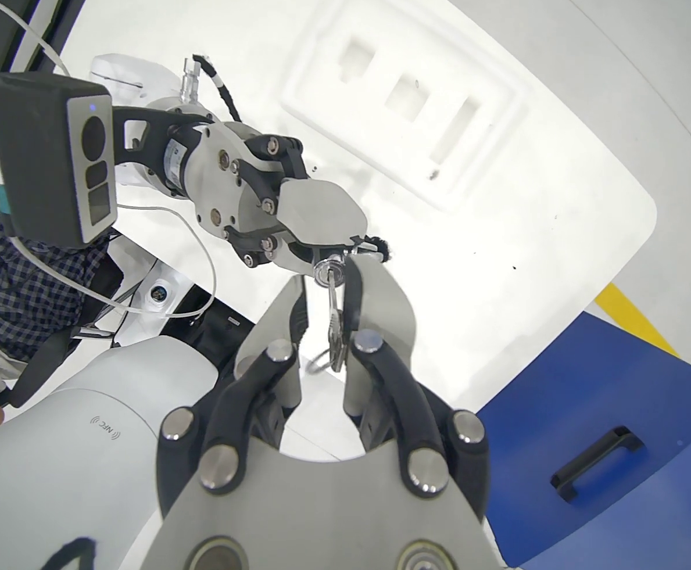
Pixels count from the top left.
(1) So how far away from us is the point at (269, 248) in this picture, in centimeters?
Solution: 16.6
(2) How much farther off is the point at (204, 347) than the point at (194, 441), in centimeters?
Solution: 81.2
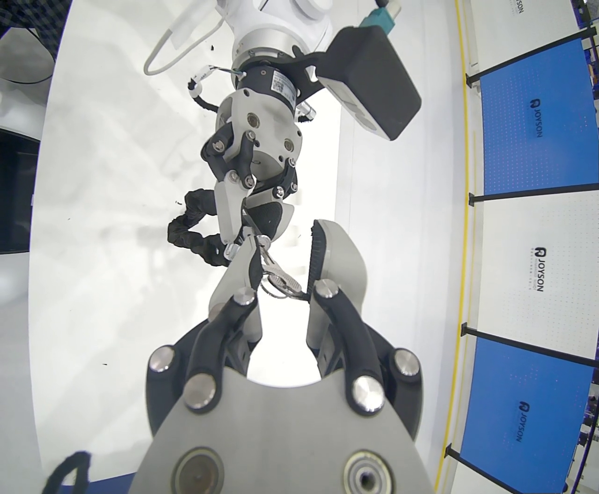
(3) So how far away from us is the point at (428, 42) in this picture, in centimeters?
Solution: 222.6
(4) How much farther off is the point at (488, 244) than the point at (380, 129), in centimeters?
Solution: 251.1
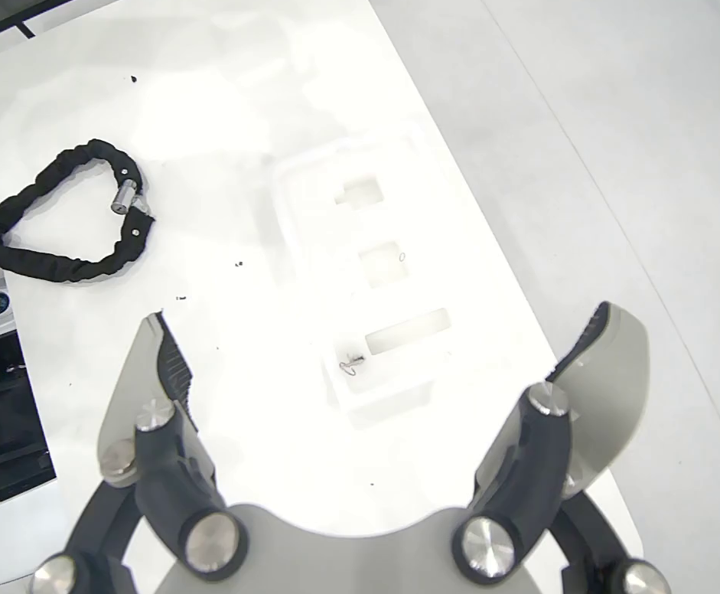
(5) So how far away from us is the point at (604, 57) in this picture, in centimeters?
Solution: 126.3
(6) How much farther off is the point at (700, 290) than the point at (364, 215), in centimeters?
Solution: 64.0
